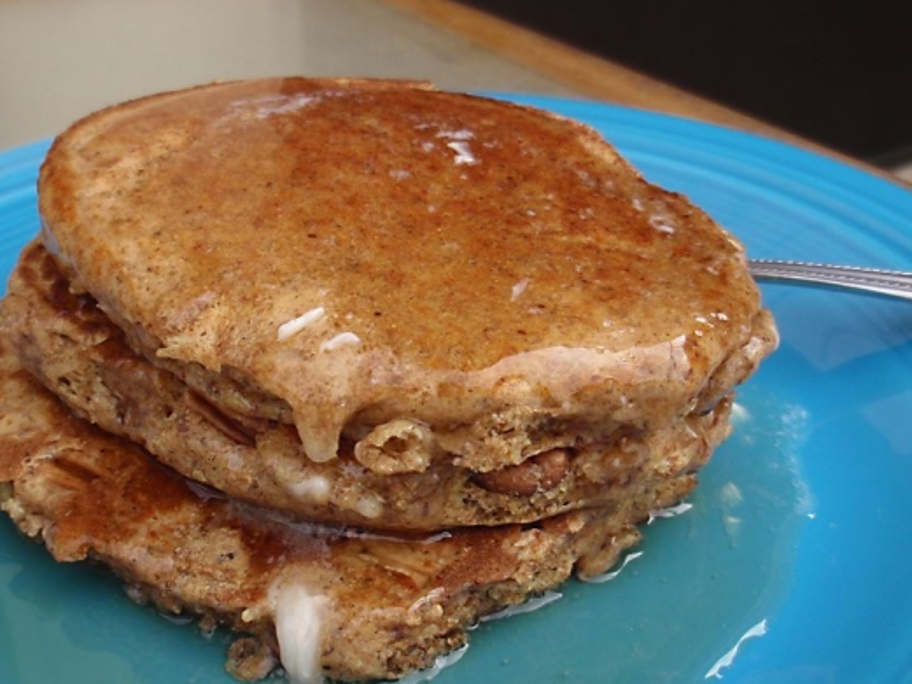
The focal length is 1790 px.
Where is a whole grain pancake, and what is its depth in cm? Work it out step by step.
Position in the image: (401, 268)
Edges: (44, 200), (774, 342)
Apparent size = sqrt((774 - 44)**2 + (342 - 200)**2) = 744 px
Actual size ~ 11.5 cm
Depth = focal length * actual size / apparent size = 1790 * 11.5 / 744 = 27.7 cm
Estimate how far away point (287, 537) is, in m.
0.281
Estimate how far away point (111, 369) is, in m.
0.288
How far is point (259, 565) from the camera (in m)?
0.277
